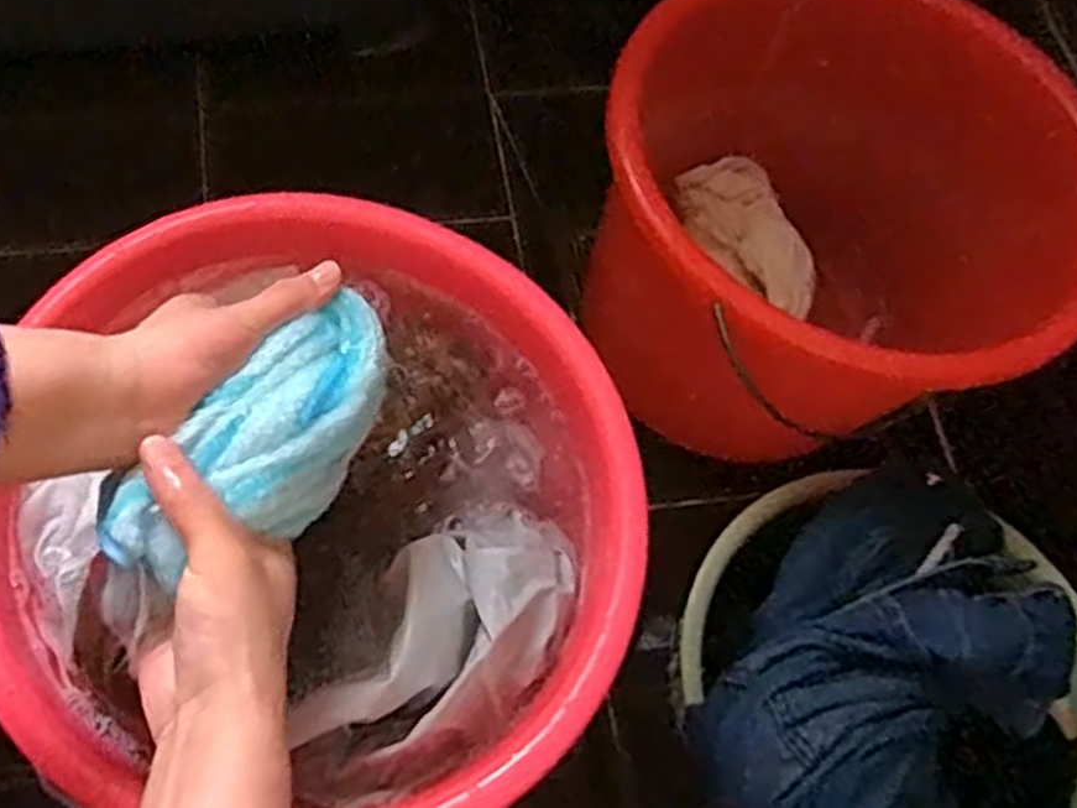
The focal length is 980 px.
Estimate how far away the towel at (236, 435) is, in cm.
44.4
